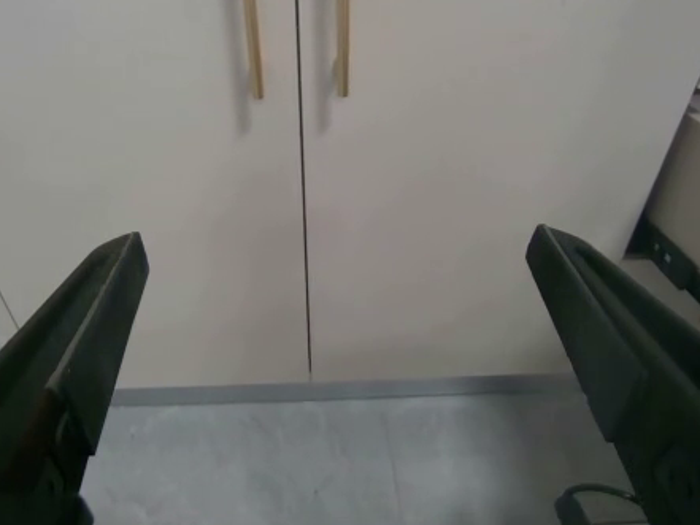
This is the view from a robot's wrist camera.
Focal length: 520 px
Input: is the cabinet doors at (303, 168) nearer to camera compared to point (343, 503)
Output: yes
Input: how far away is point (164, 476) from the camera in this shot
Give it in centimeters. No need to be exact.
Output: 77 cm
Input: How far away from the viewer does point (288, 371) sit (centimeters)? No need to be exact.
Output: 78 cm
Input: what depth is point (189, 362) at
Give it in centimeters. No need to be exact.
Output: 75 cm
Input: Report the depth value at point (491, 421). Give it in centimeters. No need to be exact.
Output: 88 cm
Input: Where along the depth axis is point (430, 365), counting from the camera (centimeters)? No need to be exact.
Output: 80 cm
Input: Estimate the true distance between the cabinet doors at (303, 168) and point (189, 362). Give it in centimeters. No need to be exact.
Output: 36 cm
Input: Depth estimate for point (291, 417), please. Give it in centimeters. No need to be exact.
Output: 86 cm
